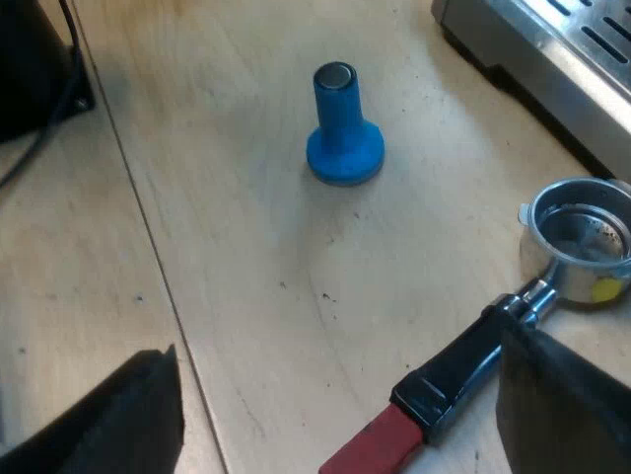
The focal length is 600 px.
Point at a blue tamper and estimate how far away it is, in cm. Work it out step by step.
Position in the image: (345, 147)
Endpoints: (345, 63), (345, 185)
Apparent size = 185 - 63 = 122 px
True size ≈ 7.4 cm
Distance = focal length · true size / apparent size = 600 · 7.4 / 122 = 36.4 cm
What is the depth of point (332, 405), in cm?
30.6
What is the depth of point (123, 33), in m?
0.49
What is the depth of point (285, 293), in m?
0.34
